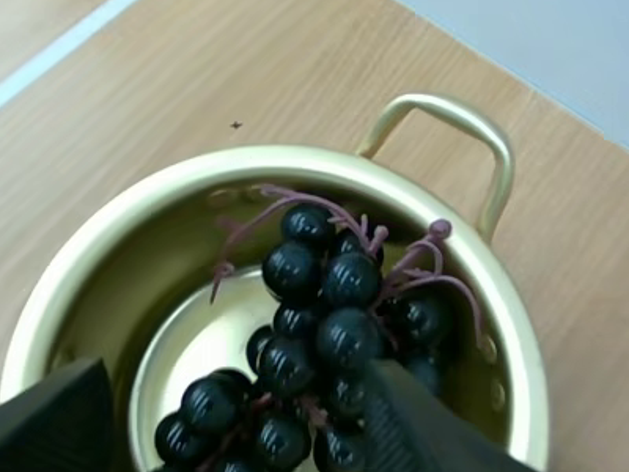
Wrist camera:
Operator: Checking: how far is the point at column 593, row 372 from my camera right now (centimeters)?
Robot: 25.7 centimeters
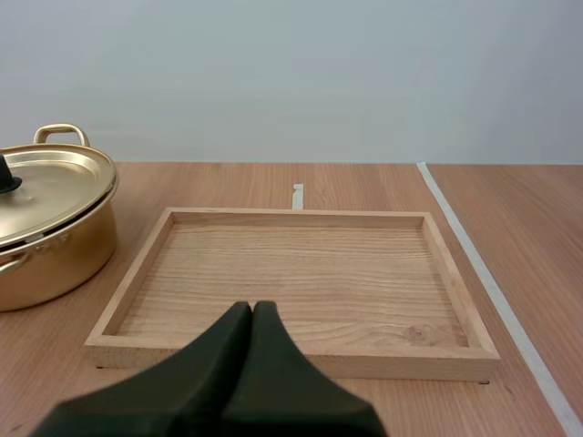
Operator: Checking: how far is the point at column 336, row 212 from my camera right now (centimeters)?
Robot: 34.1 centimeters
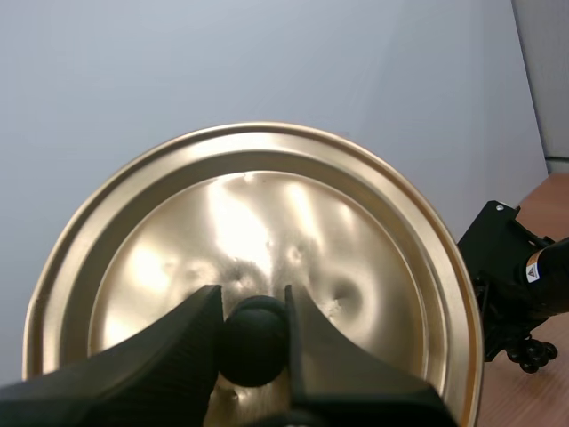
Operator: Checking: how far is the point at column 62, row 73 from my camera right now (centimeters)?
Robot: 35.3 centimeters
